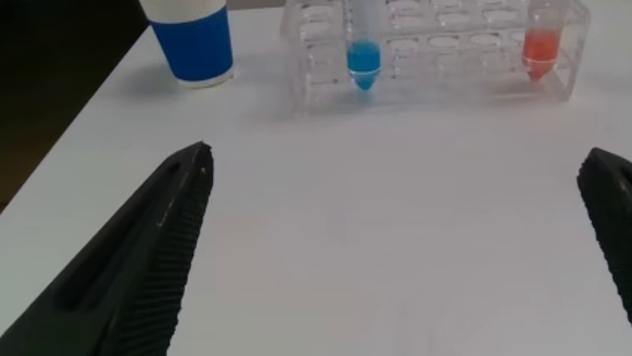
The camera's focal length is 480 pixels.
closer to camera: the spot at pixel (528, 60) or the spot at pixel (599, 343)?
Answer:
The spot at pixel (599, 343)
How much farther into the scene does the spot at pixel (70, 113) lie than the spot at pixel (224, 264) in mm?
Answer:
1731 mm
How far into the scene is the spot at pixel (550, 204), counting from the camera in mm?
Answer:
306 mm
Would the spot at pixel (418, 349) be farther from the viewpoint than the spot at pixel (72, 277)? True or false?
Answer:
True
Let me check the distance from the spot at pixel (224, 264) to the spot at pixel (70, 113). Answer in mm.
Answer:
1994 mm
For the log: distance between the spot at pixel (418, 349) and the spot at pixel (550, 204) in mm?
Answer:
139 mm
